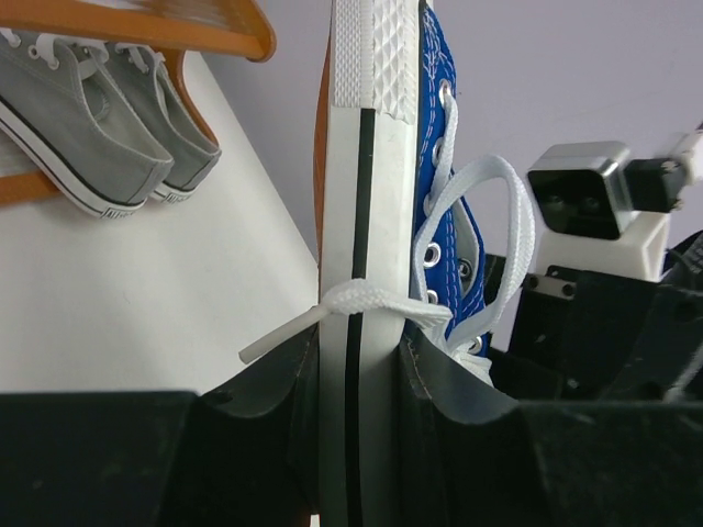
Query: So how far away from us is the spot at pixel 82,344 in this picture?
a: 197 mm
b: 549 mm
c: 118 mm
d: 329 mm
Result: d: 329 mm
Query: Estimate the extra distance from the camera to the spot at pixel 627,231 compared with the spot at pixel 372,77.
a: 28 mm
b: 49 mm
c: 87 mm
d: 16 mm
Result: c: 87 mm
Query: Need depth of the spot at pixel 320,365 from the camera.
a: 447 mm
b: 221 mm
c: 905 mm
d: 109 mm
Result: d: 109 mm
Query: I want to know how far the spot at pixel 199,46 is from the camera.
a: 748 mm
b: 356 mm
Result: b: 356 mm
